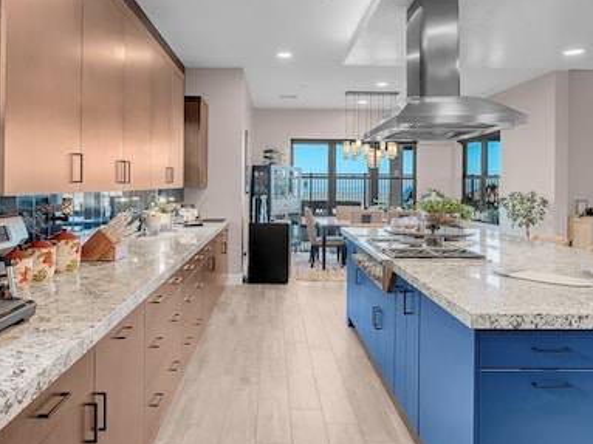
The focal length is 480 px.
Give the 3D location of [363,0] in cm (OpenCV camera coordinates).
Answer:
(54, -180, 382)

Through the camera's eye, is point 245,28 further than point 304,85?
No

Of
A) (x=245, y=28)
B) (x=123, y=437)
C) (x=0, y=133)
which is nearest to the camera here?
(x=0, y=133)

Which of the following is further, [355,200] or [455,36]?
[355,200]

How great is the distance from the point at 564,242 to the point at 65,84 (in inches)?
135

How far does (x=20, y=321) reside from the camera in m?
1.45

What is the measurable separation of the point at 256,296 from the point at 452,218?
308 centimetres

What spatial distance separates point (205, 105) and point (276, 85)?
1762 millimetres

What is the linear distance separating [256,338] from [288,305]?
3.83ft

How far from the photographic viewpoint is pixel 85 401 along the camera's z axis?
147 cm

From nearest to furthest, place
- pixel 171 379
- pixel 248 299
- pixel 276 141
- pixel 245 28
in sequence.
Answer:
1. pixel 171 379
2. pixel 245 28
3. pixel 248 299
4. pixel 276 141

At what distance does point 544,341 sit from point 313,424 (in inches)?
58.3

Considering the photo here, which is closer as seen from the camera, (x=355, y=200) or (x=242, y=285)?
(x=242, y=285)

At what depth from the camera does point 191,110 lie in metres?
5.60

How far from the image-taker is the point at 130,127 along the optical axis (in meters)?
3.14

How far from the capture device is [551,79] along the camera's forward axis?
240 inches

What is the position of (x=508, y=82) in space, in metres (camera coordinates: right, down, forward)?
(3.03, -2.01, 6.87)

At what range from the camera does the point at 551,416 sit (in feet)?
5.39

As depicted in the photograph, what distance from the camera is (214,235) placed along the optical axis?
4483 millimetres

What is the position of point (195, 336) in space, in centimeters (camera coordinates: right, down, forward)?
(-77, 86, 366)

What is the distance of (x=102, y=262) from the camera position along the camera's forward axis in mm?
2660

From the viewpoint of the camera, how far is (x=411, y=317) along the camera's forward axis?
2.44 m

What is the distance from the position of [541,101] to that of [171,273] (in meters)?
5.76
